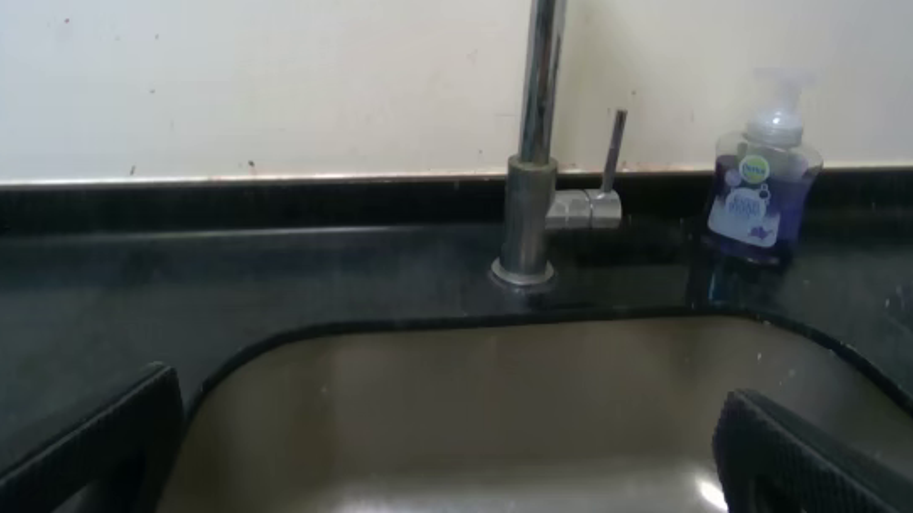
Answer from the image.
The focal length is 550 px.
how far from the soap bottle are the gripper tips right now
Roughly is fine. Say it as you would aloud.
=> forty-four centimetres
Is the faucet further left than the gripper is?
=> nope
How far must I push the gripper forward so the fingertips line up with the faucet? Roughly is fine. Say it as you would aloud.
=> twenty-nine centimetres
